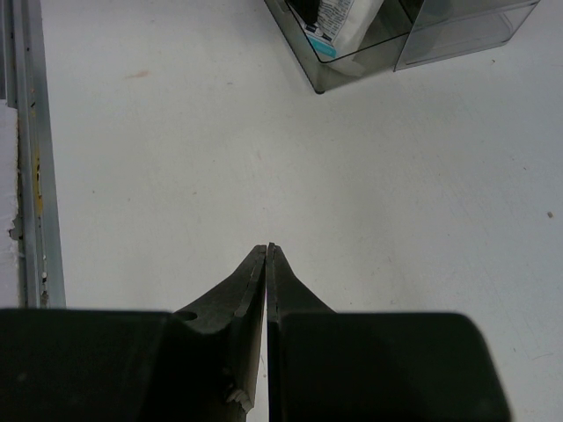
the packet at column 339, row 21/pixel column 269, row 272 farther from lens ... packet at column 339, row 21
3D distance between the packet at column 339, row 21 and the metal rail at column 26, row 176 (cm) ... 36.5
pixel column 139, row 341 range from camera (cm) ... 3.2
